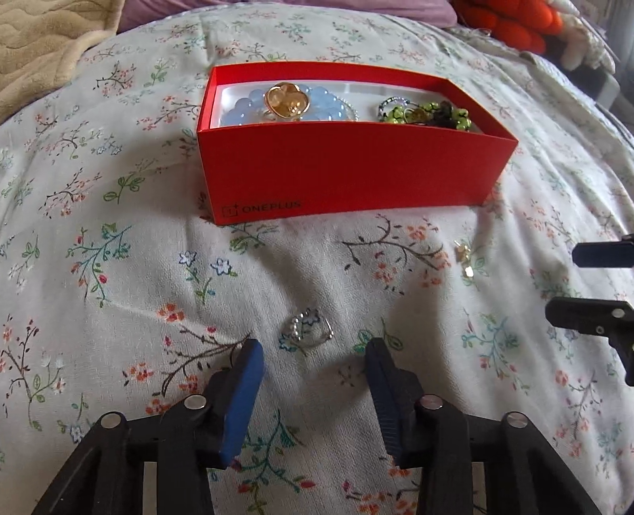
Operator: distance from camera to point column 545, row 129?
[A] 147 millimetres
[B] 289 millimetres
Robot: [B] 289 millimetres
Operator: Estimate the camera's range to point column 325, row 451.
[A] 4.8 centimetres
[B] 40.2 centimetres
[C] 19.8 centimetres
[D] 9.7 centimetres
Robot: [D] 9.7 centimetres
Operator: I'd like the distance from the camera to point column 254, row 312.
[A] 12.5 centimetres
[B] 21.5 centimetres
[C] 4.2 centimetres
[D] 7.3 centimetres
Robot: [A] 12.5 centimetres
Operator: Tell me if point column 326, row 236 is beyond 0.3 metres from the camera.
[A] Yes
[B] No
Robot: [B] No
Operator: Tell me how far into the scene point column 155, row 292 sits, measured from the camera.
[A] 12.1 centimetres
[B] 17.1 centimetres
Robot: [A] 12.1 centimetres
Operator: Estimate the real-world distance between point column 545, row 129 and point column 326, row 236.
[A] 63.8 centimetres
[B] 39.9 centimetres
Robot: [B] 39.9 centimetres
